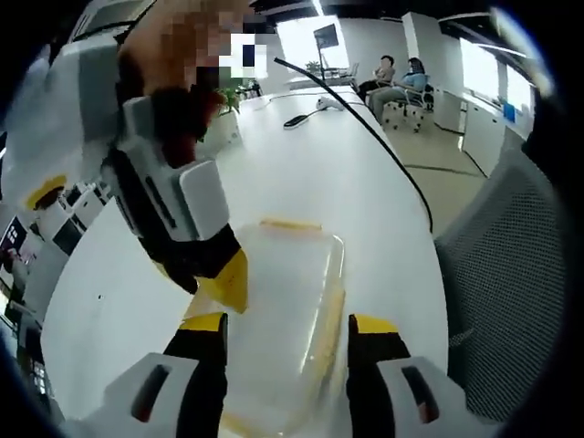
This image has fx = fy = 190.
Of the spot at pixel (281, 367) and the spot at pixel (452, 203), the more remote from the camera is the spot at pixel (452, 203).
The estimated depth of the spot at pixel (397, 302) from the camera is 17.4cm.
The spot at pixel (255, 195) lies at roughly 35.5cm from the camera.
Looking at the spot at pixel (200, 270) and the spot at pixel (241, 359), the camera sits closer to the spot at pixel (200, 270).
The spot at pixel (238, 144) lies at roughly 57.8cm from the camera.
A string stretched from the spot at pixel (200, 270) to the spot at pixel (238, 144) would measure 57.9cm.
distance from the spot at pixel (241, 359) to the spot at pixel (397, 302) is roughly 17.9cm
